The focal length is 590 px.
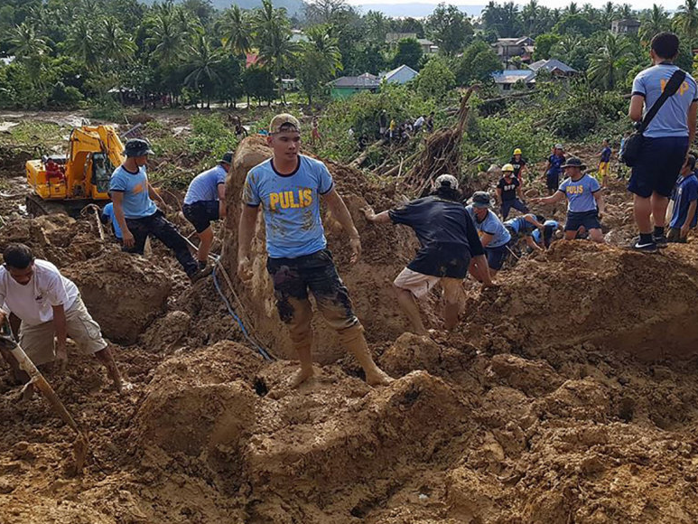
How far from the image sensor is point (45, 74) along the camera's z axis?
137 ft

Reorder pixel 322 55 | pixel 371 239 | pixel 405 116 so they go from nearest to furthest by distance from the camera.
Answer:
pixel 371 239
pixel 405 116
pixel 322 55

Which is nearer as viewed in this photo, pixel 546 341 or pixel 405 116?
pixel 546 341

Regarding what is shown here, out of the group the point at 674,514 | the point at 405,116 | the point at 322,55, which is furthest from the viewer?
the point at 322,55

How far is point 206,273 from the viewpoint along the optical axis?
710 centimetres

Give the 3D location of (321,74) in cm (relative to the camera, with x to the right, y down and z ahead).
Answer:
(-198, -1385, 4388)

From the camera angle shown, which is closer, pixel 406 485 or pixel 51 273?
pixel 406 485

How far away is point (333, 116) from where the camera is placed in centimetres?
2388

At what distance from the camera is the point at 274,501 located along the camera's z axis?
10.8ft

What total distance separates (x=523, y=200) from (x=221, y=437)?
1106 cm

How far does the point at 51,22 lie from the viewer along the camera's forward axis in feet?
207

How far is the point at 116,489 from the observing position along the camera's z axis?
3.30 meters

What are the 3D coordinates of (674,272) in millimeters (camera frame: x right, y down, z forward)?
(2553, 81, 4525)

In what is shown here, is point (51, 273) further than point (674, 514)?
Yes

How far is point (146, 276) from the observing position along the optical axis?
21.7 feet

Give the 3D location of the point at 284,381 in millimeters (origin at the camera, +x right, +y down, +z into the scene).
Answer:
(-452, 849, 4228)

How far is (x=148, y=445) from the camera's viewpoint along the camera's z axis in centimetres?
363

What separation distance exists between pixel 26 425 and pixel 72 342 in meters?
1.01

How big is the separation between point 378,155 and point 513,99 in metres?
16.6

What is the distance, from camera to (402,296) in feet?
16.9

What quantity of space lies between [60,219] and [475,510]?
907 cm

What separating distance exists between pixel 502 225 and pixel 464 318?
8.46ft

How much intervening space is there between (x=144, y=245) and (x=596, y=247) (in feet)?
18.3
